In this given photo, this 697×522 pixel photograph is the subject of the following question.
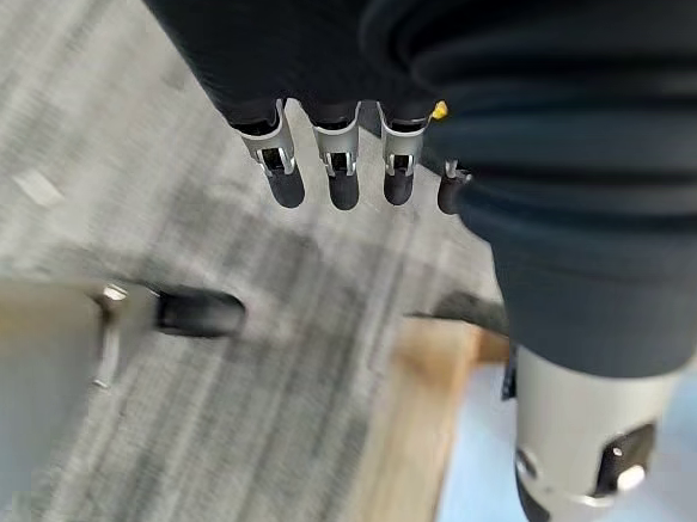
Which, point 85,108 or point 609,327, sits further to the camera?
point 85,108

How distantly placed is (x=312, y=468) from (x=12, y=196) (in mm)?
556

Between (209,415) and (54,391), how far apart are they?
37.1cm

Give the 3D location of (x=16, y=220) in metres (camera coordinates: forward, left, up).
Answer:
(0.512, 0.434, 0.052)

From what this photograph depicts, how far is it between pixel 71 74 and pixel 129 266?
0.290 meters

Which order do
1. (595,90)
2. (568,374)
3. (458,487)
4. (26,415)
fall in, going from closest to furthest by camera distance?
(595,90), (568,374), (26,415), (458,487)

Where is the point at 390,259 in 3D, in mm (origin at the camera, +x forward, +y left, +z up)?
(642, -73, 1)

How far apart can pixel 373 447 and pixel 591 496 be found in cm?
51.8

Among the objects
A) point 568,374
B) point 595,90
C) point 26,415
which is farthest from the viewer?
point 26,415

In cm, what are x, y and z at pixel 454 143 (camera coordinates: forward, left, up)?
(6.5, -1.8, 2.0)

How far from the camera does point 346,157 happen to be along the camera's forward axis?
0.175 meters

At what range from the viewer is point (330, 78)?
0.265ft

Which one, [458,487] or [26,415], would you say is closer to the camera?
[26,415]

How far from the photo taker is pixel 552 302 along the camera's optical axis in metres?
0.065

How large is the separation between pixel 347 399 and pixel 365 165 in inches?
15.47

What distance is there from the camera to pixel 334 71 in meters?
0.078

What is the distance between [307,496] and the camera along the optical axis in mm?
540

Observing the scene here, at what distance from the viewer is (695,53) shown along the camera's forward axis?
0.132ft

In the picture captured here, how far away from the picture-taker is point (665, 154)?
0.046 m

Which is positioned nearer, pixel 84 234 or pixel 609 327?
pixel 609 327

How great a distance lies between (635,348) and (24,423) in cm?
22.6

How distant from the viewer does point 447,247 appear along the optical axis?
0.677 meters

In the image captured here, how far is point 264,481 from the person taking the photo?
529mm
